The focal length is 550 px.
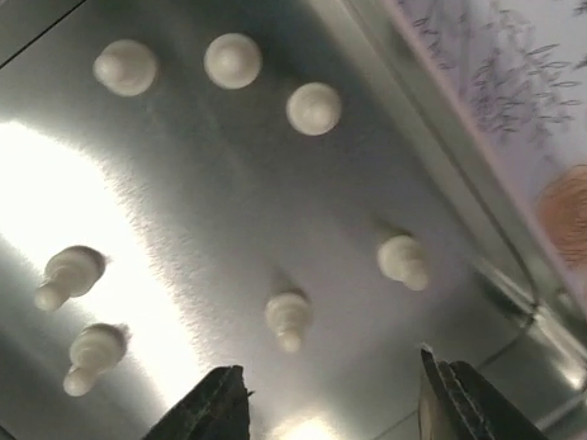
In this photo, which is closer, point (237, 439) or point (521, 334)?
point (237, 439)

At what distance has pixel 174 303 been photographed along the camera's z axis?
189 mm

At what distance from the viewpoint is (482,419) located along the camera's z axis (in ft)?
0.231

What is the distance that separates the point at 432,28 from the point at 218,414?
14.1 centimetres

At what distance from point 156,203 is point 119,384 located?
0.068 metres

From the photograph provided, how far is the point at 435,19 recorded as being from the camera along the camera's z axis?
0.559ft

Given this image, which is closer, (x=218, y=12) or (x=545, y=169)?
(x=218, y=12)

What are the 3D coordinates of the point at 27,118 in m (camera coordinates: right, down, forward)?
(-0.080, -0.031, 0.169)

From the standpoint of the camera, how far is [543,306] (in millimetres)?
194

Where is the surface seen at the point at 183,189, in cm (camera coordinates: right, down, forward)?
(-3.5, -1.0, 17.7)

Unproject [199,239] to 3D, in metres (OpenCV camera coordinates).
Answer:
(-0.030, 0.006, 0.183)

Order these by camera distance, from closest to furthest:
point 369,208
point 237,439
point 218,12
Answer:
point 237,439 → point 218,12 → point 369,208

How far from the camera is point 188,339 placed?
0.634 ft

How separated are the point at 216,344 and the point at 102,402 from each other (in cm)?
4.6

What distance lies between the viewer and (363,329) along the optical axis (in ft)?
0.641

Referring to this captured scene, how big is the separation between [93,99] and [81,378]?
0.278 ft

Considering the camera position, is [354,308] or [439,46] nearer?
[439,46]

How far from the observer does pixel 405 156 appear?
179 millimetres

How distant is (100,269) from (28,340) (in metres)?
0.036

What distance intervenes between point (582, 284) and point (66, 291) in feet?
0.595

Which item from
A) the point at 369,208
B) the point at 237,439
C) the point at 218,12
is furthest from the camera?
the point at 369,208

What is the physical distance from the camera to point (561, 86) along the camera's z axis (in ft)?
0.585

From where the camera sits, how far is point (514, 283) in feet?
0.637
